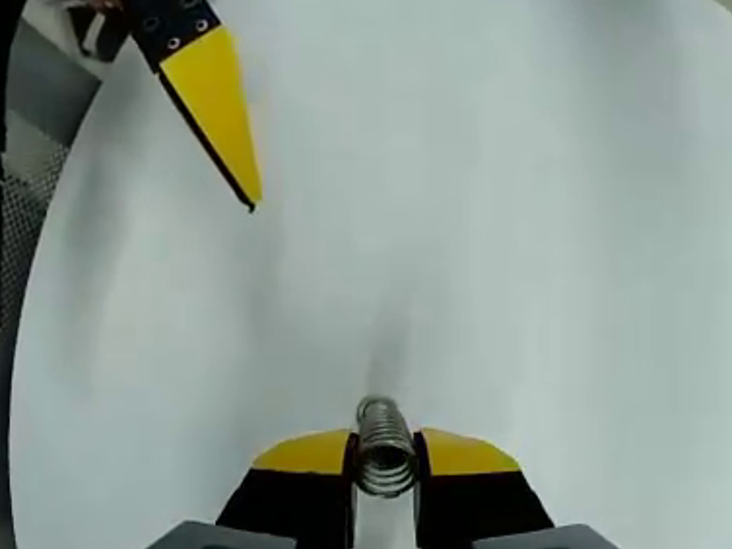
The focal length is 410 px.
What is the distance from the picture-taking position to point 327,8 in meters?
0.202

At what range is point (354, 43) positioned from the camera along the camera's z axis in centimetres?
19.6

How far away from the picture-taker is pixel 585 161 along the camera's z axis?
0.188 meters

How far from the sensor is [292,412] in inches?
6.21

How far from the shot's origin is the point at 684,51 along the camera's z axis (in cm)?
21.8

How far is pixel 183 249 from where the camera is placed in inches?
6.69

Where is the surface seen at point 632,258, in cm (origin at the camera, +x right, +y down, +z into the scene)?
(13.5, -0.7, 17.8)

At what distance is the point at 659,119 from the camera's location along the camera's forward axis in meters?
0.199

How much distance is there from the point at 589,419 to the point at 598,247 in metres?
0.083

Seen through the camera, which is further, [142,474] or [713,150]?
[713,150]

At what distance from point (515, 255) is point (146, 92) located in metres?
0.209

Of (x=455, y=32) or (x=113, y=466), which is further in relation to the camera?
(x=455, y=32)

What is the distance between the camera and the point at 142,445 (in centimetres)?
15.1

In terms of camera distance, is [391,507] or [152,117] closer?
[391,507]

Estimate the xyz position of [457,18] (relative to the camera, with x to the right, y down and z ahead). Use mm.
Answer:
(54, -151, 204)

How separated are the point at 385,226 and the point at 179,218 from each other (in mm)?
93

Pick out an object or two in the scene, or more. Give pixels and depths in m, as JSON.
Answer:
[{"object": "spring", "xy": [385, 443], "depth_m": 0.104}]

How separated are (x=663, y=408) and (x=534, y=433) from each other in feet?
0.258
